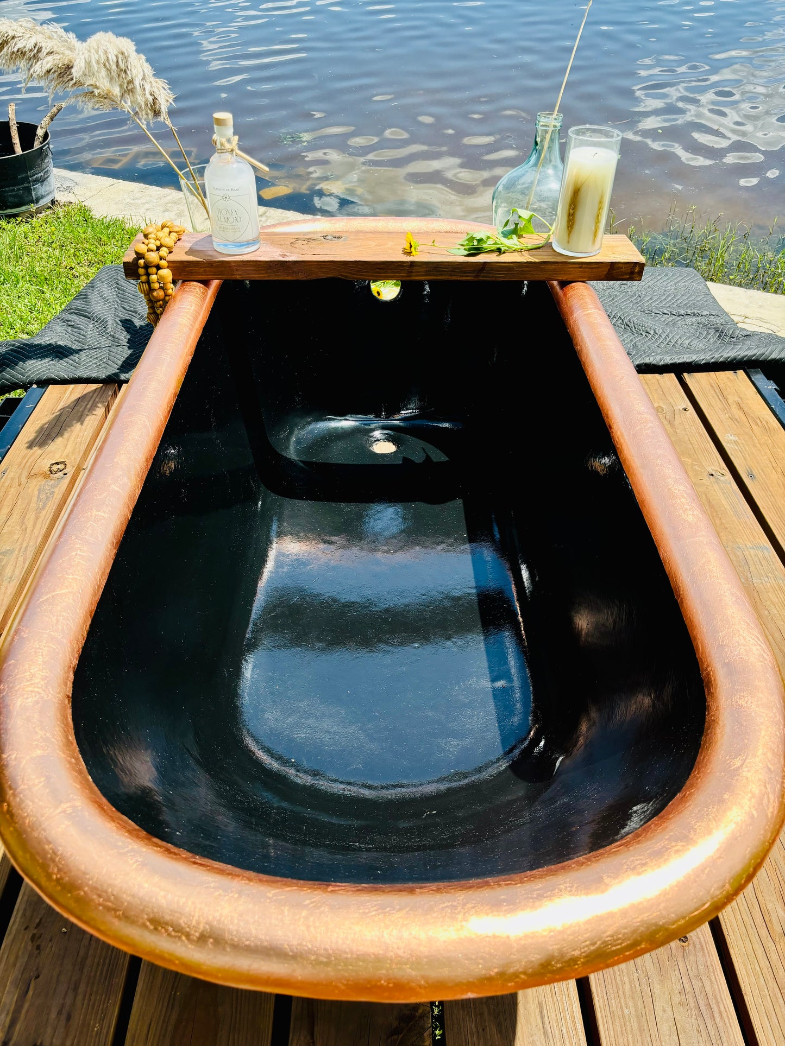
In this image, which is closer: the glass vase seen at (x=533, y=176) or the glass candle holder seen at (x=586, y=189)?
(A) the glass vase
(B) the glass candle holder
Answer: B
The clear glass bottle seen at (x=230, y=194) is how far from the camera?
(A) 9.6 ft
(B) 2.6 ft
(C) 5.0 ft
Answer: C
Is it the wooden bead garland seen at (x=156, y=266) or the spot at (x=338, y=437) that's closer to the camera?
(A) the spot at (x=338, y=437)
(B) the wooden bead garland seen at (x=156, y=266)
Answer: B
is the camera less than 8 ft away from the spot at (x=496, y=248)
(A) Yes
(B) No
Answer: A
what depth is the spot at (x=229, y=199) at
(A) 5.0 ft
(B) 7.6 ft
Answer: A
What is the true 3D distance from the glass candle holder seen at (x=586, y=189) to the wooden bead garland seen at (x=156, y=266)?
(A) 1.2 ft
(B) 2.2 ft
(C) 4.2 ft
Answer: B
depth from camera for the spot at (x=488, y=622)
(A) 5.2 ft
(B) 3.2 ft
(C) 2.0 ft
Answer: A
